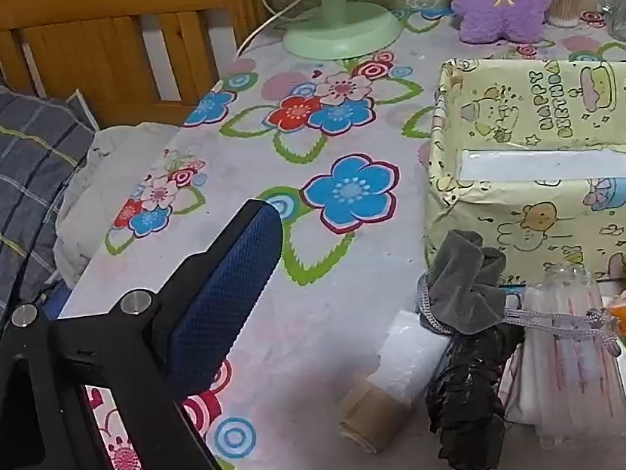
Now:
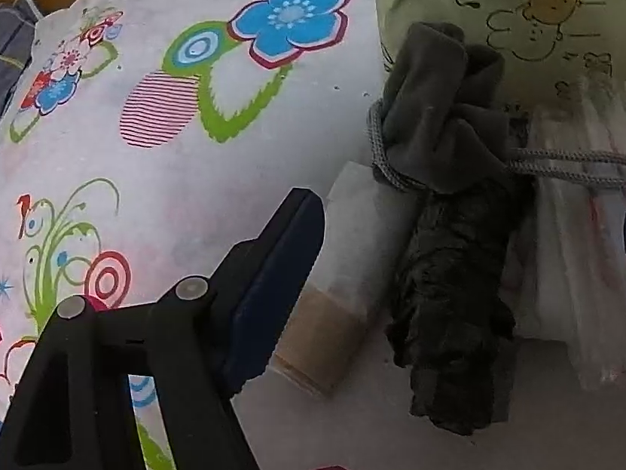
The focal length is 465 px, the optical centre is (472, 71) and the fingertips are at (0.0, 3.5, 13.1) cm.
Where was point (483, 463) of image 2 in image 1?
out of view
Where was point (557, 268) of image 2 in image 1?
[532, 381]
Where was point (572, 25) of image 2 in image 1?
[553, 231]
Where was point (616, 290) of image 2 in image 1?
[565, 394]
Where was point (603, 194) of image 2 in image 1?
[562, 338]
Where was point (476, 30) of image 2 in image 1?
[490, 234]
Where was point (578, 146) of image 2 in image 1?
[550, 309]
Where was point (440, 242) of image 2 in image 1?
[462, 361]
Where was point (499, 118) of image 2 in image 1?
[502, 292]
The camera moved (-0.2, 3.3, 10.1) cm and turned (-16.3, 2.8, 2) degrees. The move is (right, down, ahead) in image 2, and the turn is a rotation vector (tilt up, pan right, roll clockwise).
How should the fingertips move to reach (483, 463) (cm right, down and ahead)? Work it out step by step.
Same point in image 1: out of view, so can't triangulate
Depth ≈ 11.6 cm
Right of the camera ≈ 0.4 cm
Down from the camera ≈ 13.3 cm
From the fingertips = (right, down, depth) − fingertips = (0.4, 13.3, 11.6) − (0.0, 3.5, 13.1) = (0.4, 9.8, -1.5) cm
Is that point where the fingertips would close? no
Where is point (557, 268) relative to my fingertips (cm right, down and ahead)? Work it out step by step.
Same point in image 1: (532, 381)
Lens distortion: too large to triangulate
Depth ≈ 13.9 cm
Right of the camera ≈ 2.8 cm
Down from the camera ≈ 6.4 cm
From the fingertips = (right, down, depth) − fingertips = (2.8, 6.4, 13.9) − (0.0, 3.5, 13.1) = (2.8, 2.9, 0.8) cm
Is that point where the fingertips would close? no
